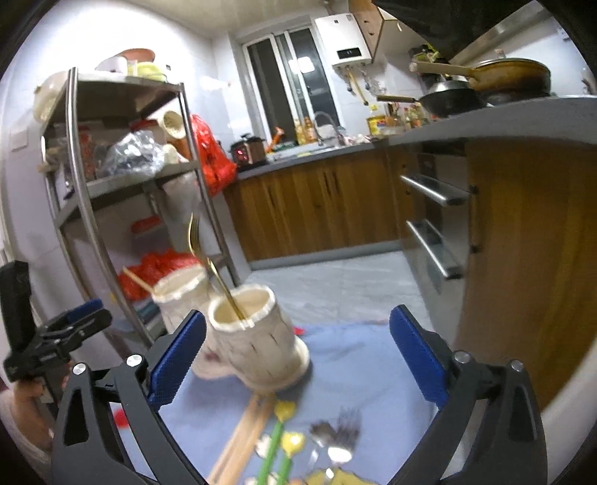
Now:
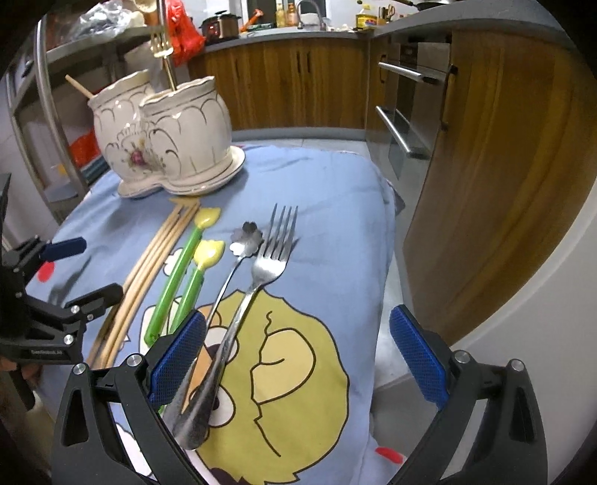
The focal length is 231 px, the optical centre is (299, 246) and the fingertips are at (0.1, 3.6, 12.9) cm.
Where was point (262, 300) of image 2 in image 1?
[339, 476]
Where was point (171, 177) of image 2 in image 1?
[246, 374]
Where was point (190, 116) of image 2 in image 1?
[263, 340]
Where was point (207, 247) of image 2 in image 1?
[291, 438]
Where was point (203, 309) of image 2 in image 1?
[296, 481]
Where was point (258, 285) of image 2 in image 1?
[336, 466]
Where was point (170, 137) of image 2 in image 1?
[247, 357]
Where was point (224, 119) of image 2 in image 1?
[290, 333]
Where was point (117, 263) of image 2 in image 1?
[208, 439]
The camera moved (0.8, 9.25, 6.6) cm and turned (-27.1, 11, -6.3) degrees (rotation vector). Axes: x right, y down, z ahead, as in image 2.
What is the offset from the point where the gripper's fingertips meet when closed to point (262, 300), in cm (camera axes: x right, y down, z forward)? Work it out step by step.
Same point in image 1: (339, 476)
Lens distortion: too large to triangulate
Estimated depth ≈ 14.1 cm
Right of the camera = (x - centre x) * depth / focal length = (262 - 299) * 14.1 / 231 = -2.3 cm
Down from the camera = (y - centre y) * depth / focal length = (300 - 246) * 14.1 / 231 = 3.3 cm
Offset = (right, down, depth) - fingertips = (-2.3, 3.3, 14.1) - (0.1, 3.6, 12.9) = (-2.4, -0.3, 1.2) cm
Between the fingers? maybe
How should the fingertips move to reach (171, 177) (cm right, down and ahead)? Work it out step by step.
Same point in image 1: (246, 374)
Lens distortion: too large to triangulate
Estimated depth ≈ 19.6 cm
Right of the camera ≈ -12.8 cm
Down from the camera ≈ -6.8 cm
Offset = (right, down, depth) - fingertips = (-12.8, -6.8, 19.6) - (0.1, 3.6, 12.9) = (-12.9, -10.4, 6.7) cm
Between the fingers? no
